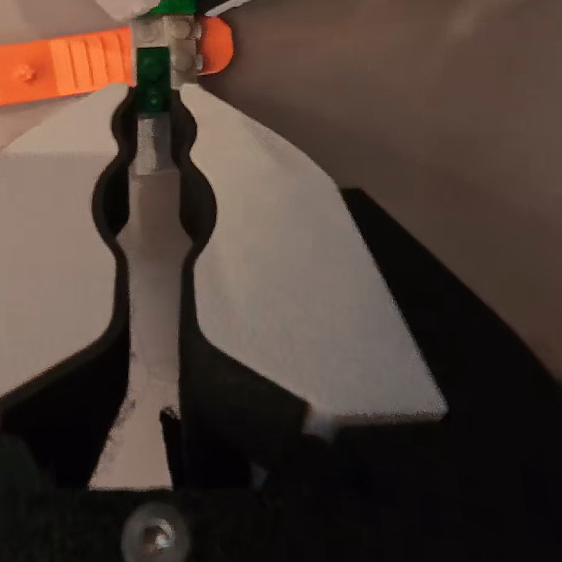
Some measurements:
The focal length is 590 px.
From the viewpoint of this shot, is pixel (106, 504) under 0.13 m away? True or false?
True.
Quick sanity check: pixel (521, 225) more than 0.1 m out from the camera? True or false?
True.
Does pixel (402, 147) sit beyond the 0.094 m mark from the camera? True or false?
True.
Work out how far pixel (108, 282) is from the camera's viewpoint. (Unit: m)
Around 0.078 m.
